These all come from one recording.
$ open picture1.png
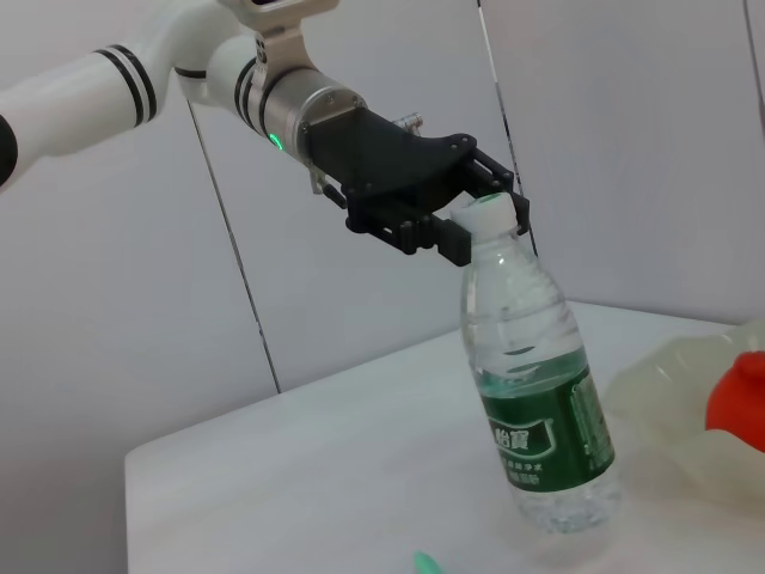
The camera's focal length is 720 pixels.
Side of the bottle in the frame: right.
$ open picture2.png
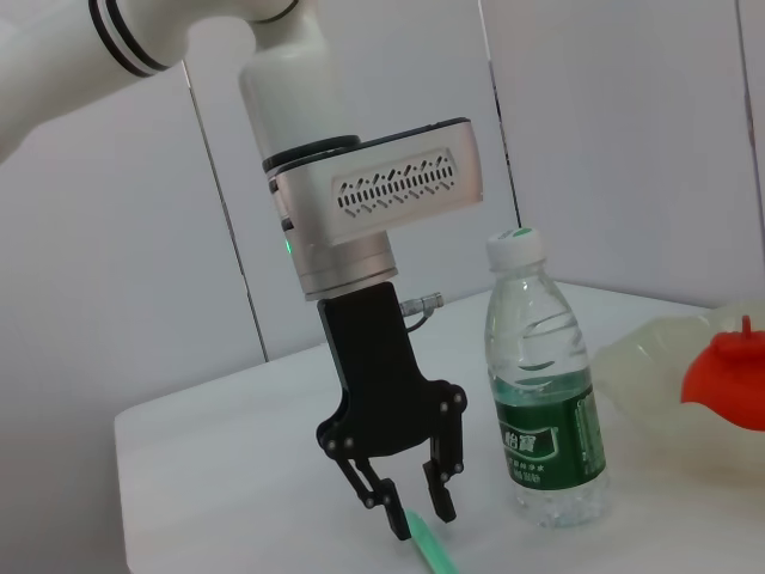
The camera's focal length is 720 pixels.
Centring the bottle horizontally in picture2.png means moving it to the left.
